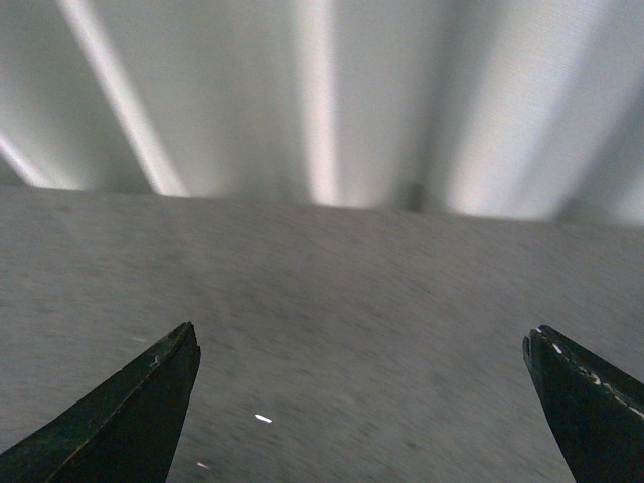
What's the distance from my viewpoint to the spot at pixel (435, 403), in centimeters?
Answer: 26.5 centimeters
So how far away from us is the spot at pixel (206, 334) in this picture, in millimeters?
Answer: 303 millimeters
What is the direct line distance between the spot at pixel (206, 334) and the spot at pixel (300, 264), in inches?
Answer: 3.7 inches
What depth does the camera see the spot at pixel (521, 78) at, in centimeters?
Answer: 28.4 centimeters
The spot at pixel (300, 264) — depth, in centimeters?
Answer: 33.7 centimeters
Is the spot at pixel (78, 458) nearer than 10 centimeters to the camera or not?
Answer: yep
